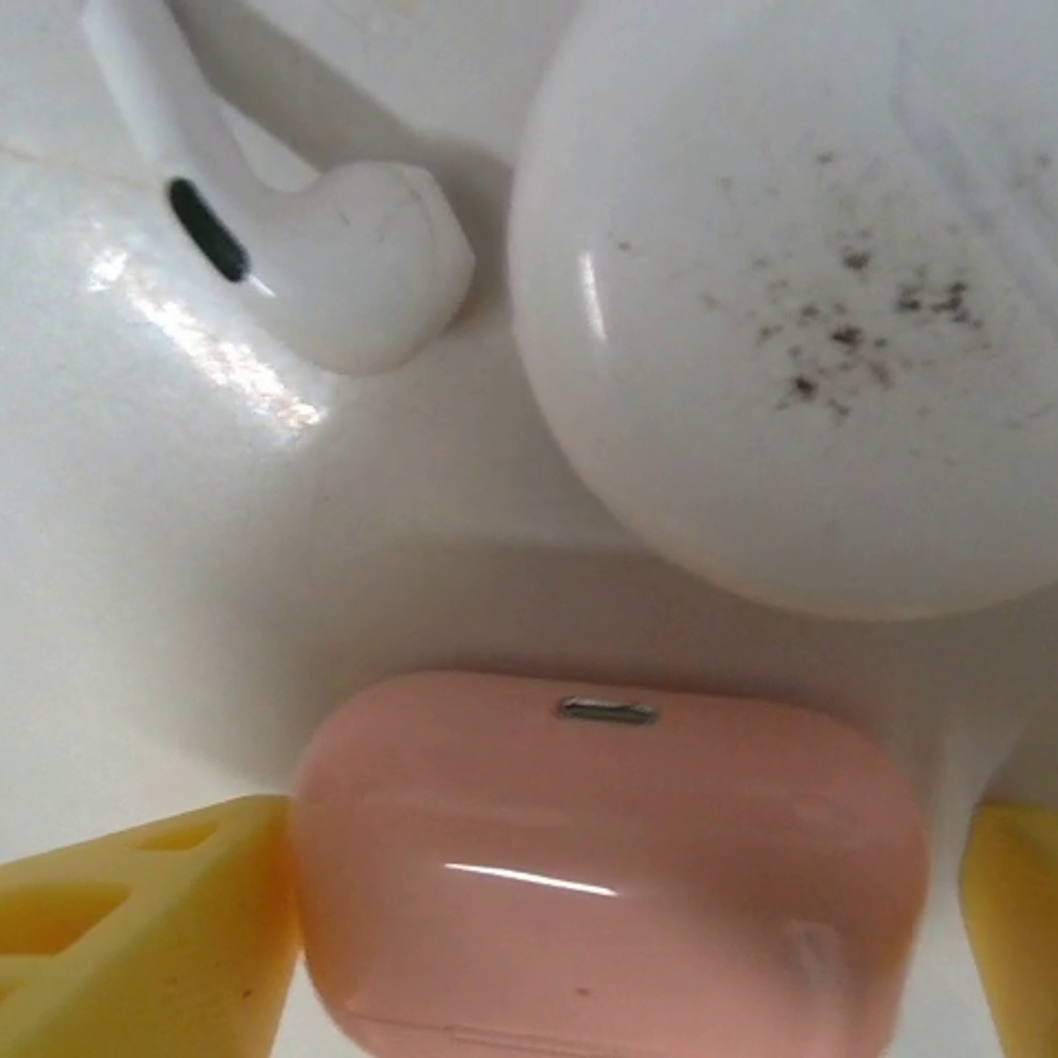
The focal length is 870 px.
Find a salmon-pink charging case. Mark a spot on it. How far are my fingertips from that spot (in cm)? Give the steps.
Where the fingertips would meet: pixel (638, 838), depth ~ 9.4 cm
Salmon-pink charging case: pixel (549, 869), depth ~ 7.1 cm
Ahead = object depth - fingertip depth = 7.1 - 9.4 = -2.3 cm
Right of the fingertips ~ -0.8 cm
Down from the fingertips ~ -0.6 cm
Total distance = sqrt(ahead**2 + right**2 + down**2) = sqrt((-2.3)**2 + (-0.8)**2 + (-0.6)**2) = 2.5 cm
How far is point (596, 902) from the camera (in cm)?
7.1
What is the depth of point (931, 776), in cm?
8.9
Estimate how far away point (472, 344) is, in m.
0.074
